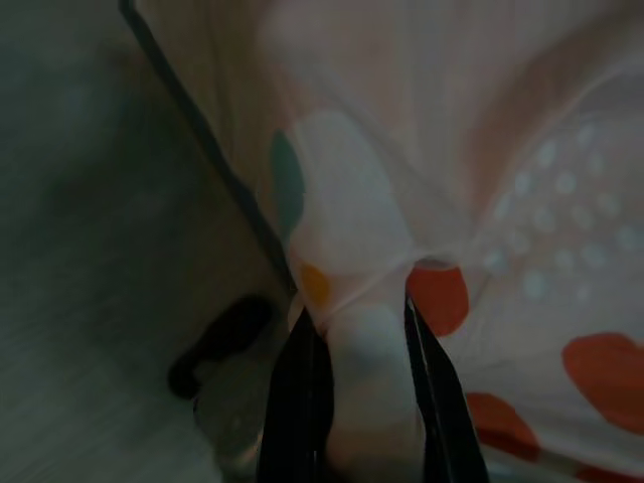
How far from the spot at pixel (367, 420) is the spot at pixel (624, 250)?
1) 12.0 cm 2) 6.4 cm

1

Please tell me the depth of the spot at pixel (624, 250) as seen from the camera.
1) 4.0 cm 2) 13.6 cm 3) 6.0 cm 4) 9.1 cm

2

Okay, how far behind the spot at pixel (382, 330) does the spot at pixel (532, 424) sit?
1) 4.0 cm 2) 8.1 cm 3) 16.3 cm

1

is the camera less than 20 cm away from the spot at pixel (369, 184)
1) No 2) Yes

2

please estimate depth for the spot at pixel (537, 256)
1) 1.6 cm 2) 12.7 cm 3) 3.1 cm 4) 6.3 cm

2

